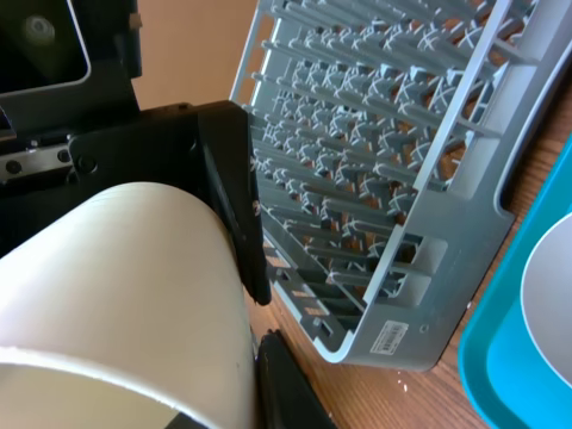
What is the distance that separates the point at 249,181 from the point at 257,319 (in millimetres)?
560

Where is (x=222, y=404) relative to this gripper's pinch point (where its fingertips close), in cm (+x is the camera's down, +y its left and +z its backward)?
(-0.5, 0.1, 3.6)

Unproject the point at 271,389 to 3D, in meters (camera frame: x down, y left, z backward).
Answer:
(0.030, 0.003, -0.066)

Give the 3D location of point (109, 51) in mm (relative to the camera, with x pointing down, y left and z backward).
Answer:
(-58, 63, -132)

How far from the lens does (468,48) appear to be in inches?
14.16

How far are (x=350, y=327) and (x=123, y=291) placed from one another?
342 mm

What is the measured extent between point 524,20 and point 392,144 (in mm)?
179

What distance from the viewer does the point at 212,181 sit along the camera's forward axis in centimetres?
13.1

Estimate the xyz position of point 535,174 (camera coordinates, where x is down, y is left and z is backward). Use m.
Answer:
(-0.032, -0.195, -0.321)

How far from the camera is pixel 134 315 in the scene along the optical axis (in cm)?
5.9

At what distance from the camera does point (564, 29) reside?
0.275 meters

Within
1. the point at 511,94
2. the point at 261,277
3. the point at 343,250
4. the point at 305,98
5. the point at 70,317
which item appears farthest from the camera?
the point at 305,98

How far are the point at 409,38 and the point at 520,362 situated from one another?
334 mm

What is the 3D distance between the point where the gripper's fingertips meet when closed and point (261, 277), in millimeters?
24

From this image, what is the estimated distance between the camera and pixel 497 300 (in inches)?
12.43

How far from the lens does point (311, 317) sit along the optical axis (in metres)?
0.386

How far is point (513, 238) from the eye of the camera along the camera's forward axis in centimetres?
32.5

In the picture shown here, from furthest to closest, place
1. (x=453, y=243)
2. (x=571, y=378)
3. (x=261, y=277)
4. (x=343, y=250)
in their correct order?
(x=343, y=250) > (x=453, y=243) > (x=571, y=378) > (x=261, y=277)

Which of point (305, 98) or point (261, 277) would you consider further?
point (305, 98)

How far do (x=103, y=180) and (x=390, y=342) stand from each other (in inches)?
10.62

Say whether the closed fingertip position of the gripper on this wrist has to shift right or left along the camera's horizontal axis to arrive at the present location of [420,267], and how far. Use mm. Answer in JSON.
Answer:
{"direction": "right", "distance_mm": 114}

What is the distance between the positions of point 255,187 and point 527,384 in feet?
0.920

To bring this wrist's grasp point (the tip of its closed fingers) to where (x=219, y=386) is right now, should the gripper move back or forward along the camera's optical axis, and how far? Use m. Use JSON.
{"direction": "back", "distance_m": 0.036}

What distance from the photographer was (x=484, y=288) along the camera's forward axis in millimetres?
337

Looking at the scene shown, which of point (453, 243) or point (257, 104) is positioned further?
point (257, 104)

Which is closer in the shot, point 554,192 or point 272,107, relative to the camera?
point 554,192

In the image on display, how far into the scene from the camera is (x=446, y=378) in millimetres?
351
